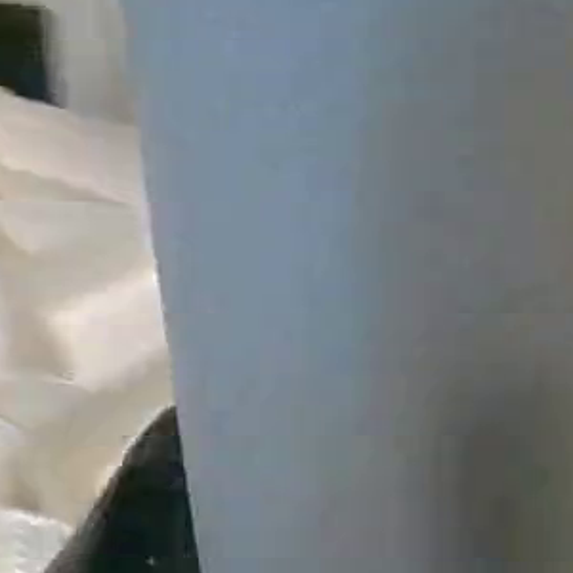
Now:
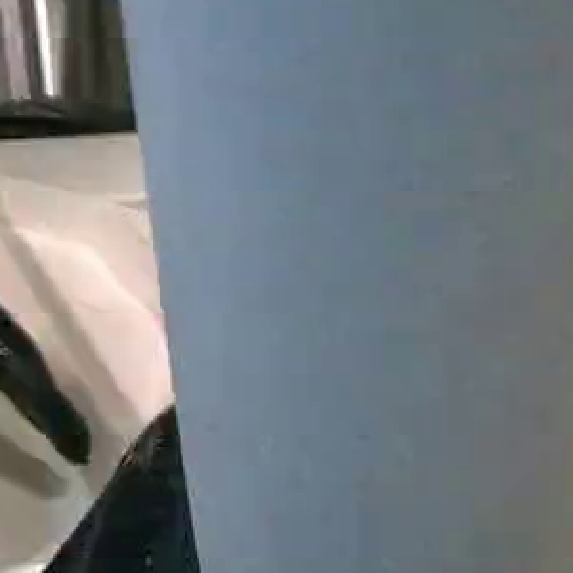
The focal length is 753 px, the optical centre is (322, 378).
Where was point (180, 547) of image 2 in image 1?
on the gripper
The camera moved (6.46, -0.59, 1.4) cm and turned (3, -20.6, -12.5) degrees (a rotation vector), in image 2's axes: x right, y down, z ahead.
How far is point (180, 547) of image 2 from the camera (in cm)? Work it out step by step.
Match in image 1: it moves with the camera, so can't triangulate
Depth ~ 7.0 cm
